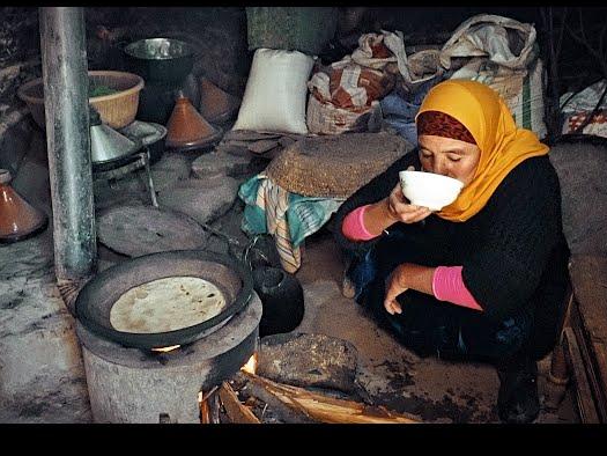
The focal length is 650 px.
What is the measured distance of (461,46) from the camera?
15.2 feet

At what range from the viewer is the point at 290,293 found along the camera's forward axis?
350 cm

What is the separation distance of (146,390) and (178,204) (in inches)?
91.9

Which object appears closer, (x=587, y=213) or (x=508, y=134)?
(x=508, y=134)

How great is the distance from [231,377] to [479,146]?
1.38m

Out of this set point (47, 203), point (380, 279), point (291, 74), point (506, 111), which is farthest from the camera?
point (291, 74)

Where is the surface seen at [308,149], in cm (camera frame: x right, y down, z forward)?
(3, -51, 419)

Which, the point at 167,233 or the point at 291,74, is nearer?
the point at 167,233

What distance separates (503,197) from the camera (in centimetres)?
283

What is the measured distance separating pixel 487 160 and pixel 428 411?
1250mm

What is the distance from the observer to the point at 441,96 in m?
2.68

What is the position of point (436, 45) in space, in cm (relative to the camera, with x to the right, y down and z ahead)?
(113, -154, 542)

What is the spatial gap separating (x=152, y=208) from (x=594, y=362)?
8.57 feet

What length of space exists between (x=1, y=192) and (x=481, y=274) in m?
2.80

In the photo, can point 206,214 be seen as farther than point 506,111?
Yes

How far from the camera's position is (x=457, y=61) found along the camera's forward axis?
186 inches

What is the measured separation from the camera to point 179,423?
2.38 meters

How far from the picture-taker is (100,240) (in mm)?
3492

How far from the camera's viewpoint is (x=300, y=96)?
5.12 meters

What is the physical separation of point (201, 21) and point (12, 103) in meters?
2.04

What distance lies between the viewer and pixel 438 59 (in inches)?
189

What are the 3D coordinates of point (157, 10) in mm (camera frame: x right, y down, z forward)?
(-1276, -1900, 5644)

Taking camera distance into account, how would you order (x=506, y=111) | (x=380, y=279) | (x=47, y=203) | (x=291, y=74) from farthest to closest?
(x=291, y=74), (x=47, y=203), (x=380, y=279), (x=506, y=111)
